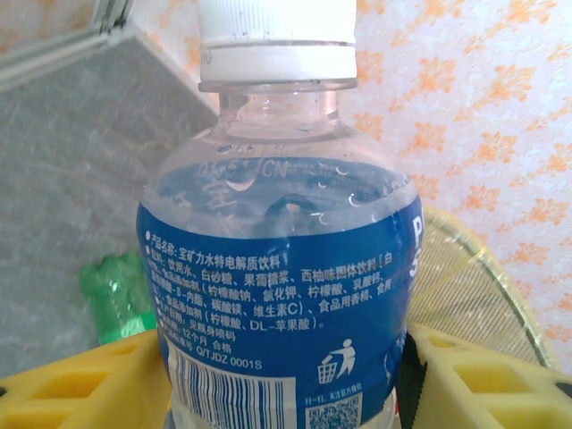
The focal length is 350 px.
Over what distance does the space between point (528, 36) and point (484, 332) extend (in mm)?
357

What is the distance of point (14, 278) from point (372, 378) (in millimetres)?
385

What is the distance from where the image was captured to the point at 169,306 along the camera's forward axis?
0.220 ft

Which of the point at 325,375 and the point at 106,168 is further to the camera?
the point at 106,168

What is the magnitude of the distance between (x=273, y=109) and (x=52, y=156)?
0.431 meters

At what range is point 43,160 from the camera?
1.309 feet

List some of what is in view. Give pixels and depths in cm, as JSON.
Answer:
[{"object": "blue-label bottle", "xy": [278, 269], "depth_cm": 5.7}, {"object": "bin", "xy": [469, 286], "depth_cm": 33.5}, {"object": "blue-labelled bottle", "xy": [278, 296], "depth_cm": 5.8}]

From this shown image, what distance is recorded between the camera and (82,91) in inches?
18.44

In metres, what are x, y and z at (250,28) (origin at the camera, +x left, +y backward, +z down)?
(0.006, -0.063, -0.034)

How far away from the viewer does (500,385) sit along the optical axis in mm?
69

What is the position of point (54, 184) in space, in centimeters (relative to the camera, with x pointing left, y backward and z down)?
(25.8, -39.5, -3.5)

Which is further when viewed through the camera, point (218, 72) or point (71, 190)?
point (71, 190)

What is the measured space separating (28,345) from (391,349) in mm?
370

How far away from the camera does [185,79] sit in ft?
1.996

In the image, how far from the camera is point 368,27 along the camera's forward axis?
1.570ft

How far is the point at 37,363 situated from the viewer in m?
0.320

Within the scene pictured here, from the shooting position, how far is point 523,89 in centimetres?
45.9

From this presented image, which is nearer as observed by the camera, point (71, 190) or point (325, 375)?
point (325, 375)
